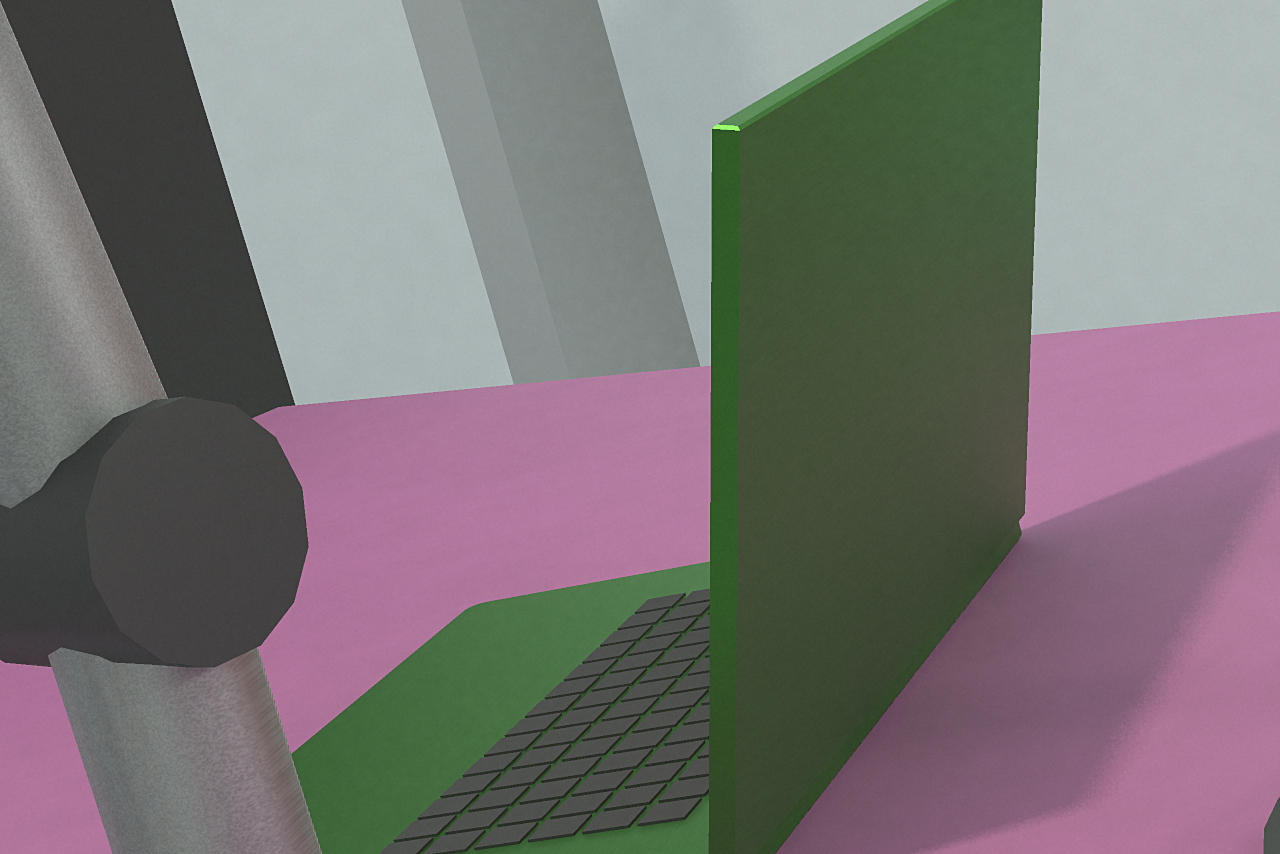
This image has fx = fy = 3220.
In this image, the depth of point <872, 851> is roughly 94.6 cm.
Looking through the camera, the laptop at pixel <807, 491> is about 96.1 cm away.
From the viewpoint of this photo, point <820, 553> is 98.1 cm away.
